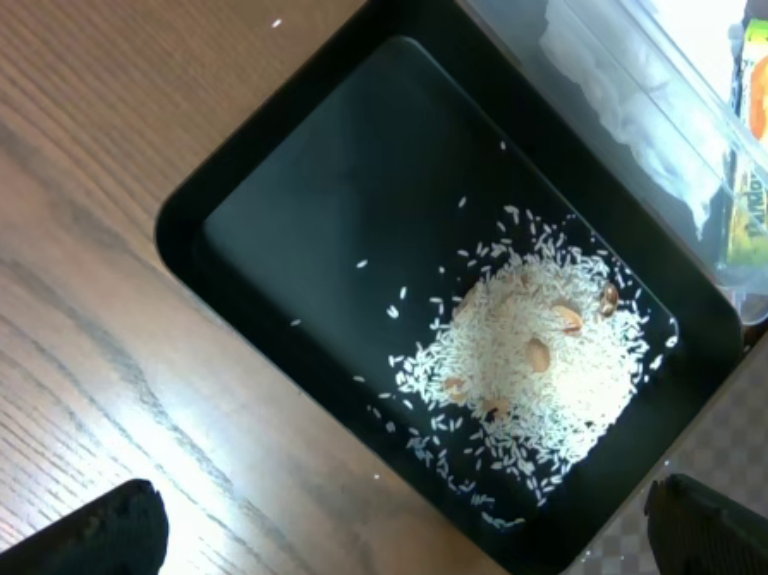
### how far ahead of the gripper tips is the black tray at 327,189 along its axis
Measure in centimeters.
22.8 centimeters

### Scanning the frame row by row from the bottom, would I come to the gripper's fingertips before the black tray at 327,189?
yes

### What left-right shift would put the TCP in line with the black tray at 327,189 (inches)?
1.6 inches to the left

